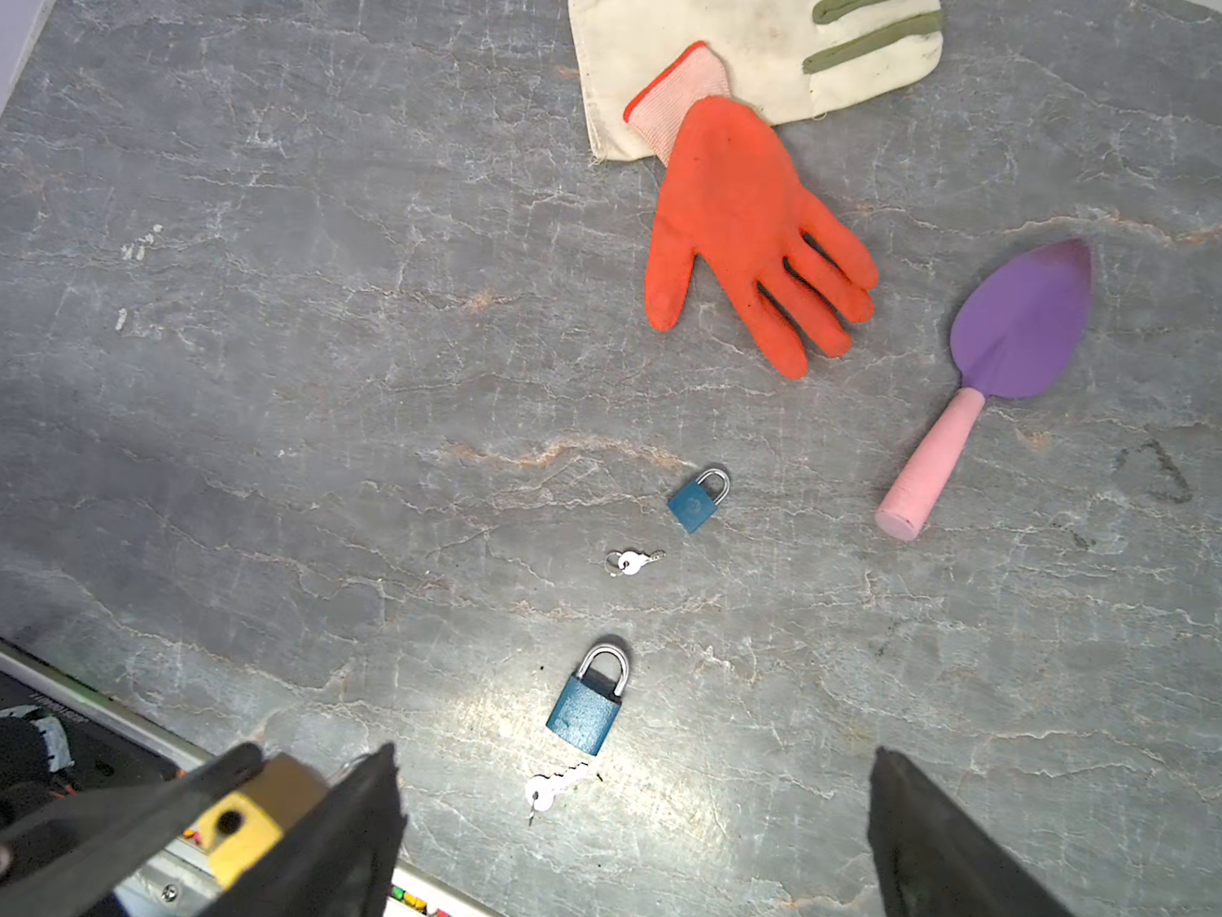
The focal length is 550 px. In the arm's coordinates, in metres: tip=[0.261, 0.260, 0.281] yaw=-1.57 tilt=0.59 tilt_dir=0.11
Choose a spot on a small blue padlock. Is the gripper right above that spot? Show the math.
Small blue padlock: at (698, 502)
Where the gripper would land: (657, 602)
Offset right in the picture ≈ 0.027 m
Offset up in the picture ≈ 0.060 m
Picture right, in the arm's axes = (cos(yaw), sin(yaw)) = (cos(-1.57), sin(-1.57)) = (0.001, -1.000)
Picture up, in the arm's axes = (-sin(yaw), cos(yaw)) = (1.000, 0.001)
Move = offset right × picture right + offset up × picture up = 0.027 × (0.001, -1.000) + 0.060 × (1.000, 0.001) = (0.060, -0.027) m
New position = tip + move = (0.261, 0.260) + (0.060, -0.027) = (0.321, 0.233) m
Length of the move = √(0.060² + (-0.027)²) = 0.066 m
Lined up (within 0.02 m)? 0.066 ≥ 0.02, so no
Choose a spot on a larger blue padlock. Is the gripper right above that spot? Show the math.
Larger blue padlock: at (589, 703)
Where the gripper would land: (657, 602)
Offset right in the picture ≈ -0.044 m
Offset up in the picture ≈ -0.058 m
Picture right, in the arm's axes = (cos(yaw), sin(yaw)) = (cos(-1.57), sin(-1.57)) = (0.001, -1.000)
Picture up, in the arm's axes = (-sin(yaw), cos(yaw)) = (1.000, 0.001)
Move = offset right × picture right + offset up × picture up = -0.044 × (0.001, -1.000) + (-0.058) × (1.000, 0.001) = (-0.058, 0.044) m
New position = tip + move = (0.261, 0.260) + (-0.058, 0.044) = (0.203, 0.304) m
Length of the move = √((-0.058)² + 0.044²) = 0.073 m
Lined up (within 0.02 m)? 0.073 ≥ 0.02, so no
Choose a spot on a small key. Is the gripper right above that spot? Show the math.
Small key: at (633, 563)
Where the gripper would land: (657, 602)
Offset right in the picture ≈ -0.016 m
Offset up in the picture ≈ 0.024 m
Picture right, in the arm's axes = (cos(yaw), sin(yaw)) = (cos(-1.57), sin(-1.57)) = (0.001, -1.000)
Picture up, in the arm's axes = (-sin(yaw), cos(yaw)) = (1.000, 0.001)
Move = offset right × picture right + offset up × picture up = -0.016 × (0.001, -1.000) + 0.024 × (1.000, 0.001) = (0.024, 0.016) m
New position = tip + move = (0.261, 0.260) + (0.024, 0.016) = (0.285, 0.276) m
Length of the move = √(0.024² + 0.016²) = 0.029 m
Lined up (within 0.02 m)? 0.029 ≥ 0.02, so no
